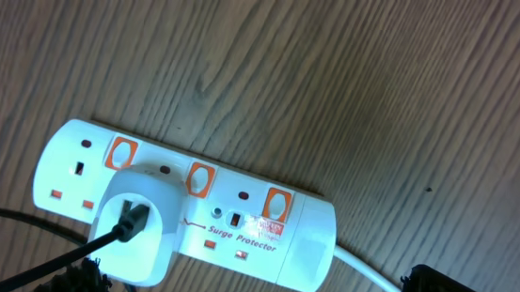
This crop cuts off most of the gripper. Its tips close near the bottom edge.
1. Robot self-check: advance 6 in in gripper direction; still short of the white socket strip at (255, 226)?
No.
